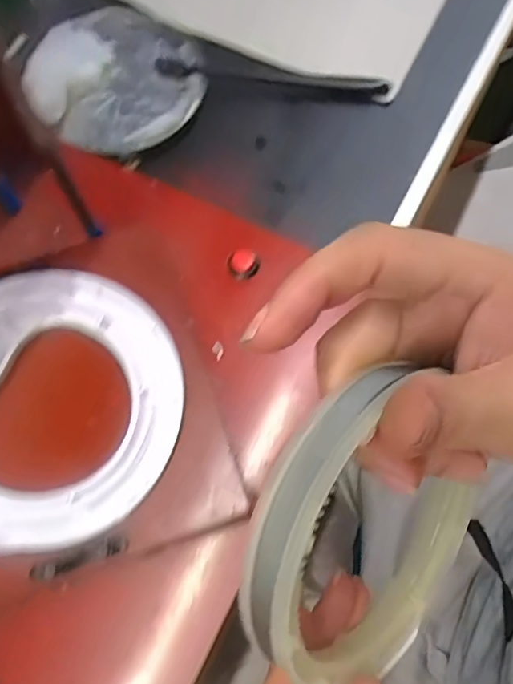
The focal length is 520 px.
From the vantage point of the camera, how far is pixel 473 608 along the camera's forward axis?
1.314ft

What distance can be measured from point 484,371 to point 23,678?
0.248m

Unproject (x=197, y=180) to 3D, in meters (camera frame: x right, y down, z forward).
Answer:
(-0.043, -0.116, 0.393)

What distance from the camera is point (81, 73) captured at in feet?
1.335

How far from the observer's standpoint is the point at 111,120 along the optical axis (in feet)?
1.333

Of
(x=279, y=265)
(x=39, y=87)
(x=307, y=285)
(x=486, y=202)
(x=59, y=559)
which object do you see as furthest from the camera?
(x=486, y=202)

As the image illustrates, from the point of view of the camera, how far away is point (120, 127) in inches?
15.88

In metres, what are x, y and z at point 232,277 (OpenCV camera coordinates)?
(-0.014, -0.037, 0.307)

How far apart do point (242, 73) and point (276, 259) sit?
0.610 feet

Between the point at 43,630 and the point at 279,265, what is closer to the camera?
the point at 43,630

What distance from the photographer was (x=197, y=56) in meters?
0.417

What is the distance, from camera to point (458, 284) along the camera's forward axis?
16.7 centimetres

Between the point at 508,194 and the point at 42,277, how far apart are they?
90.0cm

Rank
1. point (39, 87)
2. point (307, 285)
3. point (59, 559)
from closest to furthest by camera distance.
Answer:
point (307, 285) → point (59, 559) → point (39, 87)

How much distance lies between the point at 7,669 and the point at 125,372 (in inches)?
6.01

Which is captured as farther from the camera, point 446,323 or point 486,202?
point 486,202

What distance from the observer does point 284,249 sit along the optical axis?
0.315 meters

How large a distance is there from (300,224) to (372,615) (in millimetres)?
273

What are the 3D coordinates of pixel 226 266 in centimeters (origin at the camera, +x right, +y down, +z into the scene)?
(-1.7, -4.3, 30.9)

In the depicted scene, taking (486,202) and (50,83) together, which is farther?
(486,202)

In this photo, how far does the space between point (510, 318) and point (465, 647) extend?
0.341m

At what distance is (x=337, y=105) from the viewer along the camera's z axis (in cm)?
40.8

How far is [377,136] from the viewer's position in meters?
0.421
